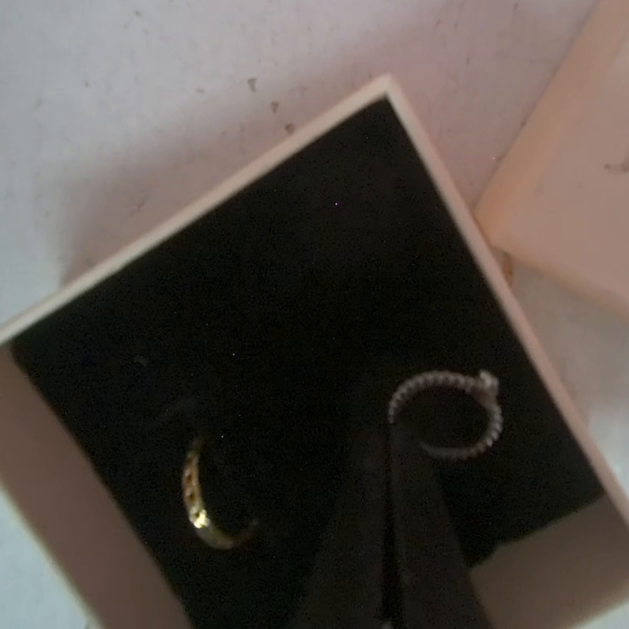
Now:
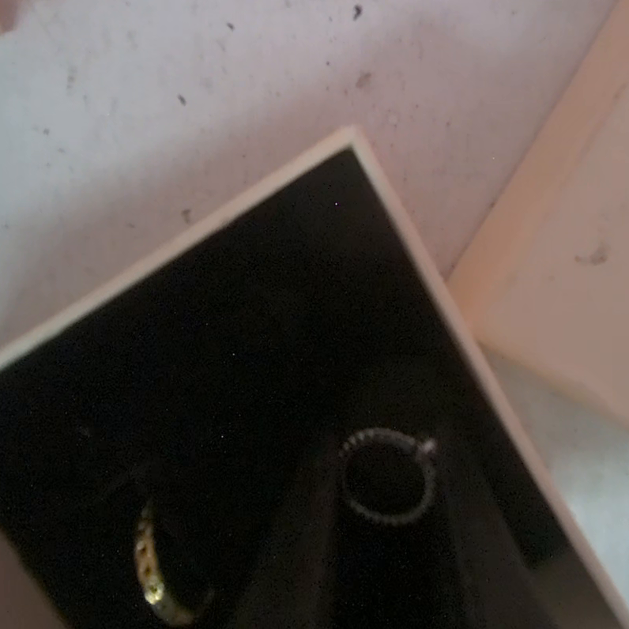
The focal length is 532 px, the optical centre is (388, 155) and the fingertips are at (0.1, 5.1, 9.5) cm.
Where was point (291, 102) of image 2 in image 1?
out of view
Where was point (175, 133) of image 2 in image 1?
[244, 2]
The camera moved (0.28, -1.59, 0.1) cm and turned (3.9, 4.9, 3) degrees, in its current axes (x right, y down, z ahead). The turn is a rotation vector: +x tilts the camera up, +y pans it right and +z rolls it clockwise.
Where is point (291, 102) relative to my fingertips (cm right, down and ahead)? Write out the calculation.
Match in image 1: out of view, so can't triangulate
Estimated depth ≈ 10.8 cm
Right of the camera = (x - centre x) × depth / focal length = (291 - 388) × 10.8 / 532 = -2.0 cm
Down from the camera = (y - centre y) × depth / focal length = (102 - 155) × 10.8 / 532 = -1.1 cm
Offset = (right, down, depth) - fingertips = (-2.0, -1.1, 10.8) - (0.1, 5.1, 9.5) = (-2.1, -6.2, 1.3) cm
Would closing now pinch that exact spot? no
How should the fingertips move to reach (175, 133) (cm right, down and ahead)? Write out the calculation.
Match in image 1: (244, 2)
Lens distortion: small, but non-square pixels can throw off triangulation
Estimated depth ≈ 10.6 cm
Right of the camera = (x - centre x) × depth / focal length = (175 - 388) × 10.6 / 532 = -4.2 cm
Down from the camera = (y - centre y) × depth / focal length = (133 - 155) × 10.6 / 532 = -0.4 cm
Offset = (right, down, depth) - fingertips = (-4.2, -0.4, 10.6) - (0.1, 5.1, 9.5) = (-4.3, -5.5, 1.1) cm
Would closing now pinch that exact spot? no
